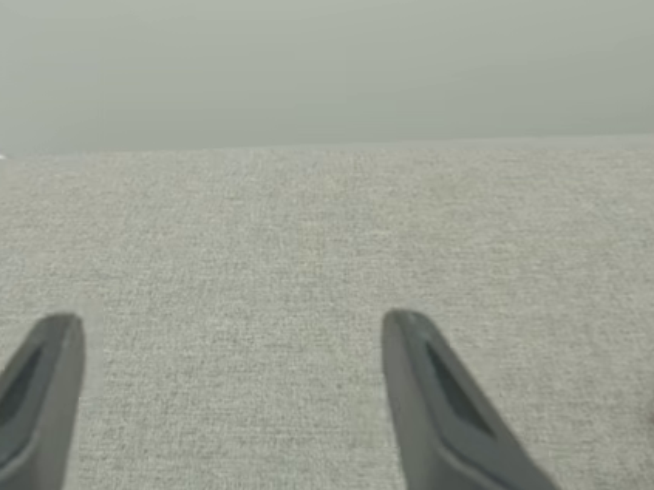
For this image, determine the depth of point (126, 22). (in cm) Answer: 64.0 cm
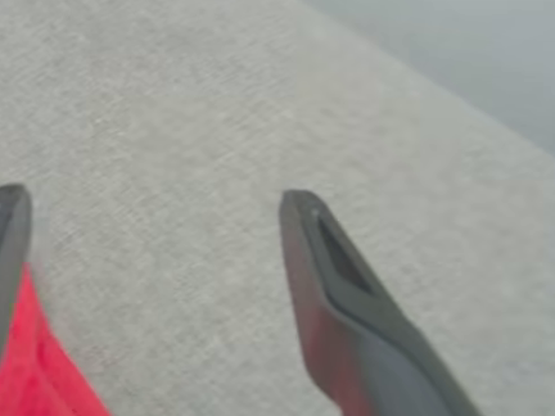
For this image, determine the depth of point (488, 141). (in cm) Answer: 36.9 cm
